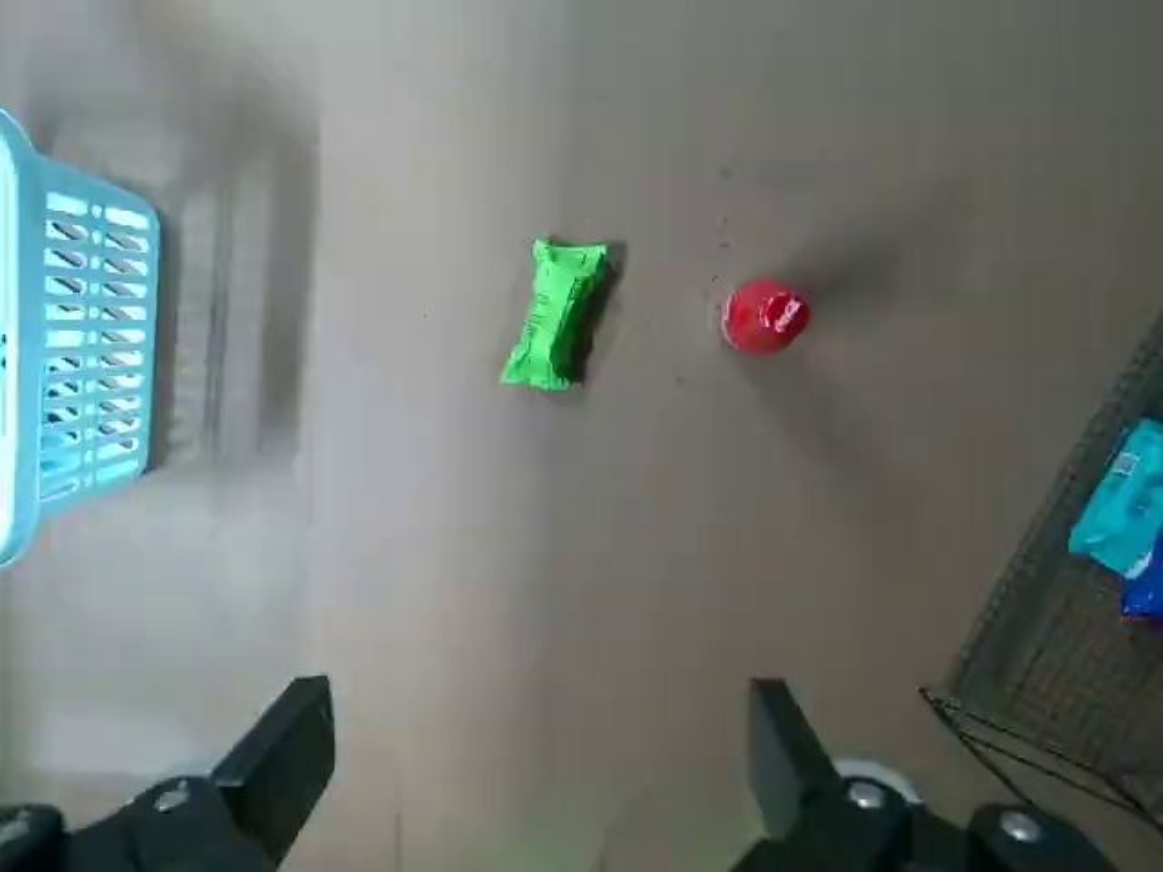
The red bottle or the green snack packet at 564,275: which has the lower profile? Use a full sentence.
Of the red bottle and the green snack packet at 564,275, the green snack packet is less tall.
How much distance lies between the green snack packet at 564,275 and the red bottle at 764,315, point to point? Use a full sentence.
The Euclidean distance from the green snack packet at 564,275 to the red bottle at 764,315 measures 19.1 cm.
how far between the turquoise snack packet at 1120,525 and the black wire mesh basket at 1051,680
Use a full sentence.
As the crow flies, the turquoise snack packet at 1120,525 to the black wire mesh basket at 1051,680 is 15.9 cm.
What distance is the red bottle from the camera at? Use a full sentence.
The estimated depth of the red bottle from the camera is 41.3 cm.
